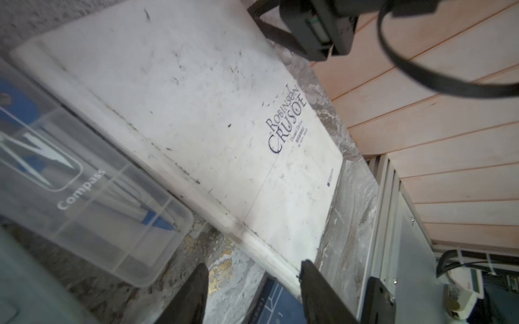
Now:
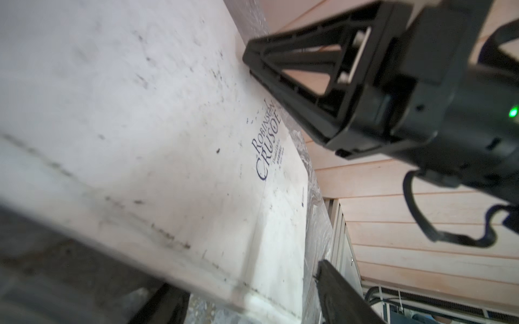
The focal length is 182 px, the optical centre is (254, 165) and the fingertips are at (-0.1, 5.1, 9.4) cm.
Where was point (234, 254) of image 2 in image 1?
[236, 200]
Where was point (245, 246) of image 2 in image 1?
[248, 198]
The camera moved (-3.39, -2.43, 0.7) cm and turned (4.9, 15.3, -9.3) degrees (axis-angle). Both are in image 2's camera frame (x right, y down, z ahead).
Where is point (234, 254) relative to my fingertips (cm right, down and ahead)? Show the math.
In image 1: (236, 200)
Lens distortion: small
With the camera's turn undone = (236, 200) rotated by (-4.9, -15.3, 9.3) degrees = (176, 212)
Parallax in x = 176 - 234 = -58 px
Pixels from centre = 176 - 254 = -78 px
Depth = (focal length * move right - pixels from centre * move ahead) / parallax = (182 * (-3.39) - (-78) * 0.7) / (-58) = (-616.98 - (-54.6)) / (-58) = -562.38 / (-58) = 9.7 cm
Right of the camera ~ -1.1 cm
Down from the camera ~ 4.4 cm
Offset = (right, down, depth) - fingertips = (-1.1, 4.4, 9.7) - (-0.1, 5.1, 9.4) = (-1.0, -0.7, 0.3) cm
Would the fingertips close on that exact spot? maybe
